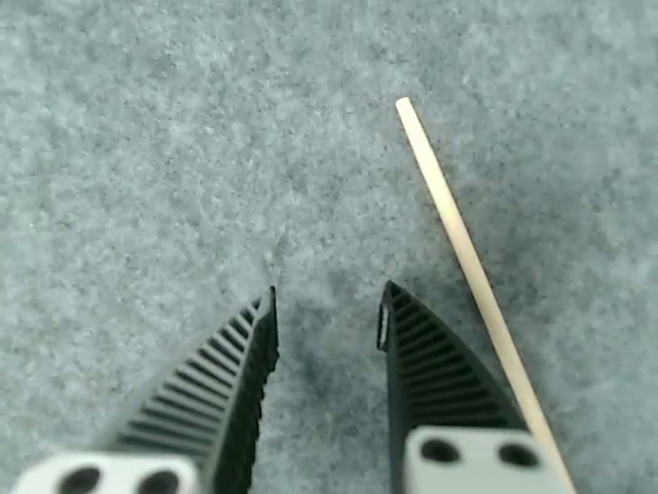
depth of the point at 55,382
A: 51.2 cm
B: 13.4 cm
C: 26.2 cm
B: 13.4 cm
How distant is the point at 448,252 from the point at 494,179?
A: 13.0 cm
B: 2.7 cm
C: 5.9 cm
B: 2.7 cm
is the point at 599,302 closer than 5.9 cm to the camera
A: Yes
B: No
B: No
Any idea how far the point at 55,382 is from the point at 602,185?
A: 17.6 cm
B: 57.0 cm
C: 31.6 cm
A: 17.6 cm
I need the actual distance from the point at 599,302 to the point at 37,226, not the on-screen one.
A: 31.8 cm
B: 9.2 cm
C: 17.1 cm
C: 17.1 cm
